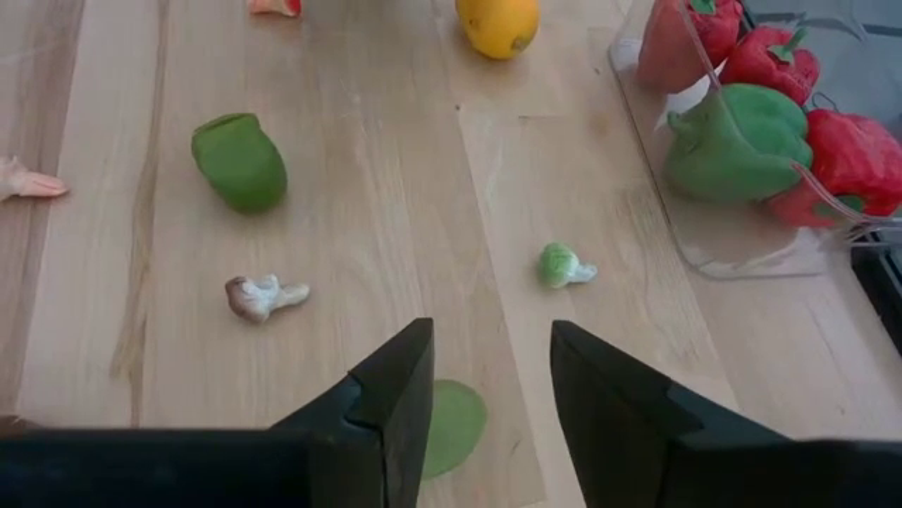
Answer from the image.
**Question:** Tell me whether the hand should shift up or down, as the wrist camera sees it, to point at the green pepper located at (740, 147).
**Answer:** up

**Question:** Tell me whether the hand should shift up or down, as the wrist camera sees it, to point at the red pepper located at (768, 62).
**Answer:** up

